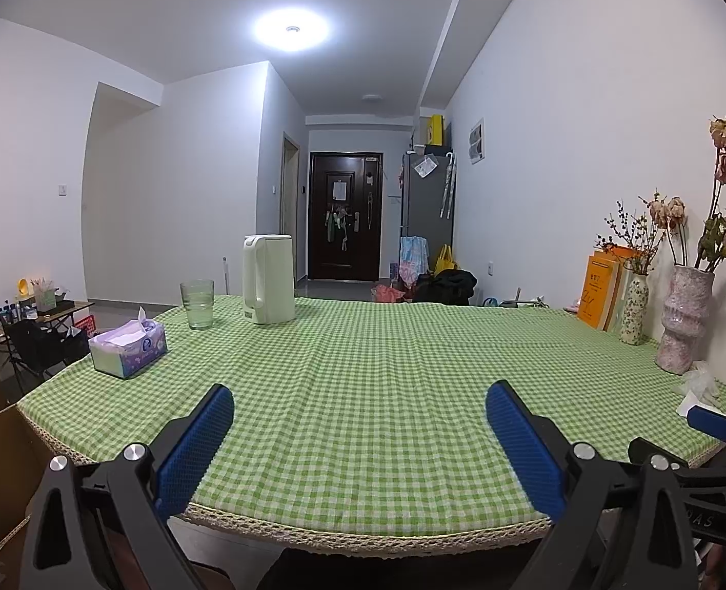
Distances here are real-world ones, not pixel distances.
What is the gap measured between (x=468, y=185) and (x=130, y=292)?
3829mm

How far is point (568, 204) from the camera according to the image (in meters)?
1.10

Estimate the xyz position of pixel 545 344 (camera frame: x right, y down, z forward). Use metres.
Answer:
(0.423, 0.113, 0.637)

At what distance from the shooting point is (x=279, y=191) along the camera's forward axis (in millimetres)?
3494

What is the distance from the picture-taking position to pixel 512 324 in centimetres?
78.4

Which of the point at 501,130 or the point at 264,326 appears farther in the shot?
the point at 501,130

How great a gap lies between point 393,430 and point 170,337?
0.51 m

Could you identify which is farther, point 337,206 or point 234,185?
point 337,206

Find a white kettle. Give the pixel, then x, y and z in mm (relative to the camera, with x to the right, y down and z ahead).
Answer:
[268, 279], at (-218, -37, 706)

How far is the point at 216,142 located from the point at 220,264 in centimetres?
125.6

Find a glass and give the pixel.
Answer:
(198,304)

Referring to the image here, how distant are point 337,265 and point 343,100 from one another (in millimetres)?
2574

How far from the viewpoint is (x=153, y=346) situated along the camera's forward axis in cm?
47.5

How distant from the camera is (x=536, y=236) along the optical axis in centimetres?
143.7

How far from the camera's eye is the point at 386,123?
14.164ft

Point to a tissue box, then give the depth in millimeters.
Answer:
(128, 350), 408 millimeters

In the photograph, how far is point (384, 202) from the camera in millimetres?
4834

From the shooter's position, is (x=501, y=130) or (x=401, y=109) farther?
(x=401, y=109)

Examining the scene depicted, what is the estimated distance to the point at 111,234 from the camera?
283.0cm

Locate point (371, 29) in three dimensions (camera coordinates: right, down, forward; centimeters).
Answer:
(8.3, -226.0, 197.5)
